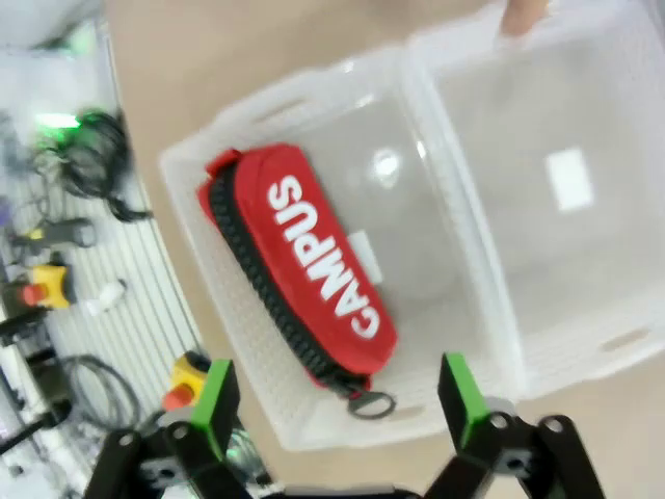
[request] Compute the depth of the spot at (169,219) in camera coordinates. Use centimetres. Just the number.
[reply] 38.0
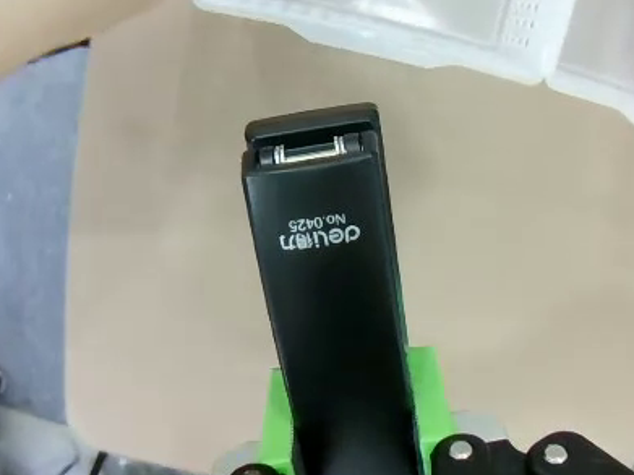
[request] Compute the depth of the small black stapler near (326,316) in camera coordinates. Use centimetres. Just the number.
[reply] 11.6
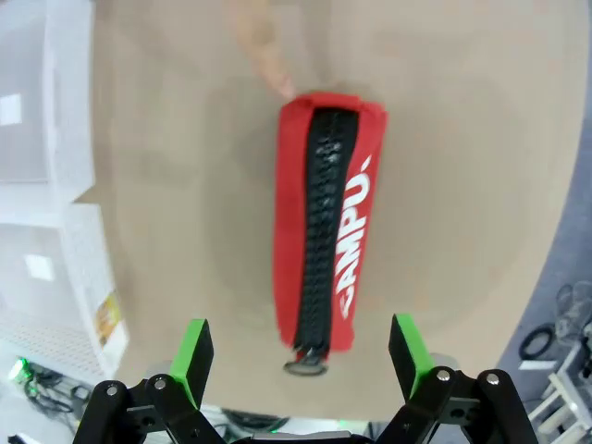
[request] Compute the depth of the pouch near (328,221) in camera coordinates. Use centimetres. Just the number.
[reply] 19.3
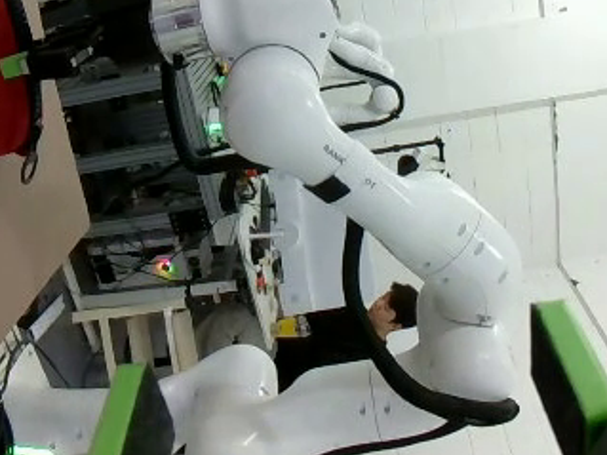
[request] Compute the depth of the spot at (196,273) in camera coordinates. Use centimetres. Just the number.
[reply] 281.2
